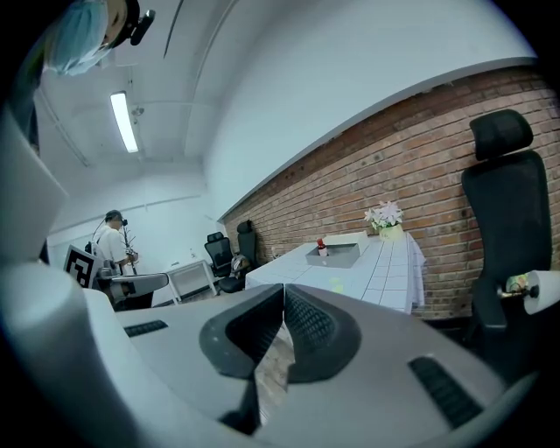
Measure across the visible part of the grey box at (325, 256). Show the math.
True span ≈ 24.9 cm
Opposite edges: (306, 258), (359, 255)
Span in pixels = √((359 − 306)² + (258 − 255)²) = 53 px
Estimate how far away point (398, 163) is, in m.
0.54
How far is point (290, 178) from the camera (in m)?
1.15
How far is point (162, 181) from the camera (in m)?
2.36
